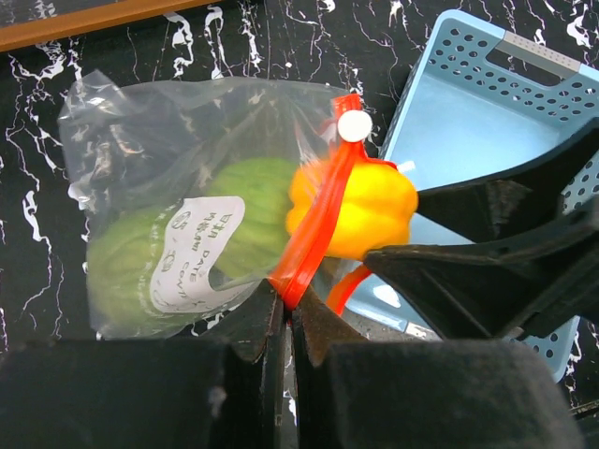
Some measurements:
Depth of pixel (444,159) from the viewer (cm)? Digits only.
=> 40.8
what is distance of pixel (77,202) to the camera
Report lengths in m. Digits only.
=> 0.372
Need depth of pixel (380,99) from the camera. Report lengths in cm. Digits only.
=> 41.3
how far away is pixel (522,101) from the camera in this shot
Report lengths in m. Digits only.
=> 0.401
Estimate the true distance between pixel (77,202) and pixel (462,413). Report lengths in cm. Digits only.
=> 41.7
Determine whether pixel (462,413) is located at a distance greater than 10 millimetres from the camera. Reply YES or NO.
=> YES
